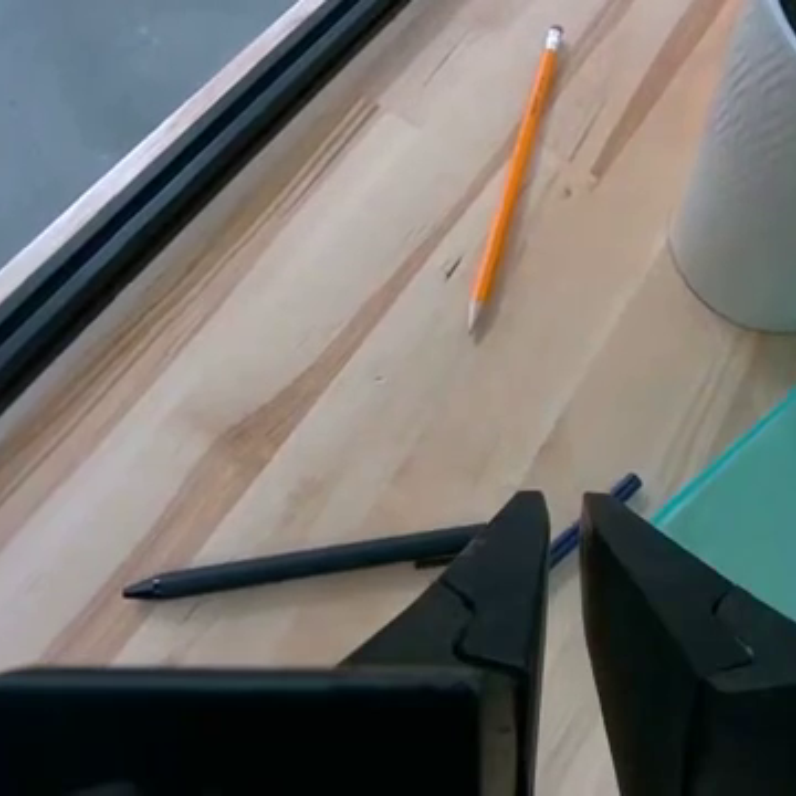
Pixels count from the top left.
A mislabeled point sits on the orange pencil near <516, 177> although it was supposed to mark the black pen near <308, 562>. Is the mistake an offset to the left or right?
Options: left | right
right
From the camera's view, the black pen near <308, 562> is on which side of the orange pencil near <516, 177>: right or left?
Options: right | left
left
